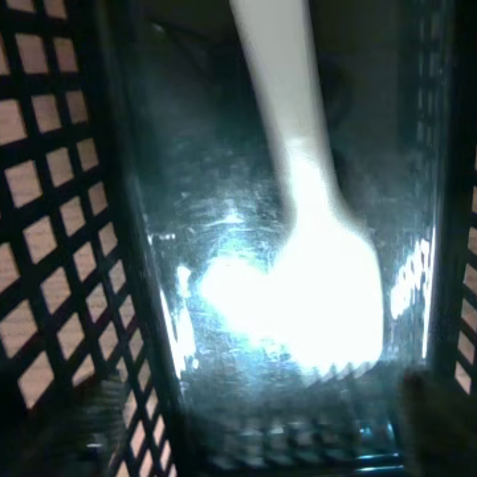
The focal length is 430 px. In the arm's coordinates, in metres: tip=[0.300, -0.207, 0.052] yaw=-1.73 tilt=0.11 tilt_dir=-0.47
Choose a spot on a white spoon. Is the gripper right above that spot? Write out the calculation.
White spoon: at (325, 298)
Where the gripper would land: (251, 277)
Offset right in the image: about 0.026 m
Offset up in the image: about -0.009 m
Image right, in the arm's axes = (cos(yaw), sin(yaw)) = (cos(-1.73), sin(-1.73)) = (-0.159, -0.987)
Image up, in the arm's axes = (-sin(yaw), cos(yaw)) = (0.987, -0.159)
Move = offset right * image right + offset up * image up = 0.026 * (-0.159, -0.987) + (-0.009) * (0.987, -0.159) = (-0.013, -0.024) m
Goal = tip + move = (0.300, -0.207) + (-0.013, -0.024) = (0.287, -0.231) m
Length of the move = sqrt((-0.013)^2 + (-0.024)^2) = 0.027 m
Lined up (within 0.02 m)? 0.027 >= 0.02, so no
